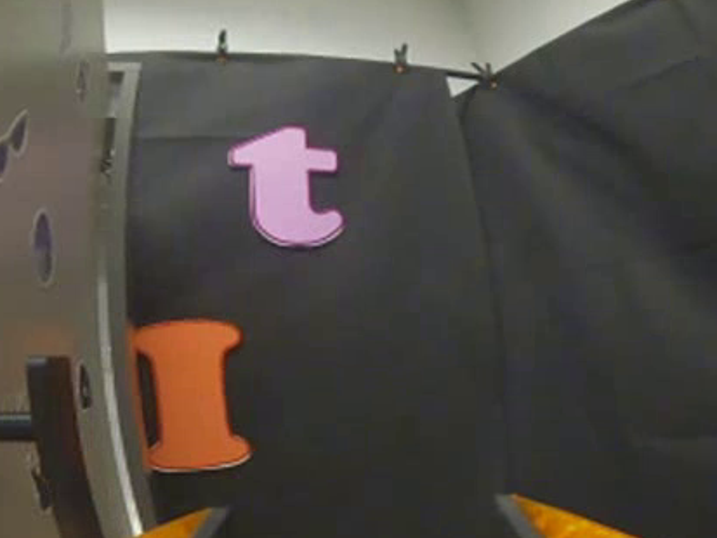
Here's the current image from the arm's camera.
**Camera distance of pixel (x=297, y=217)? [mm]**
1080 mm from the camera.

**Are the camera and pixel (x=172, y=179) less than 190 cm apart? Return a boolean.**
True

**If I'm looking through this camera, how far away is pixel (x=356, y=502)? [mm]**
981 mm, roughly.

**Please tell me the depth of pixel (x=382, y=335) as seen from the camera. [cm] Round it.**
Around 107 cm.

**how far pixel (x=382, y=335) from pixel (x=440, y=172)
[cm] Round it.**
roughly 42 cm

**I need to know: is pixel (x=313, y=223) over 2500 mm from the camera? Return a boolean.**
False

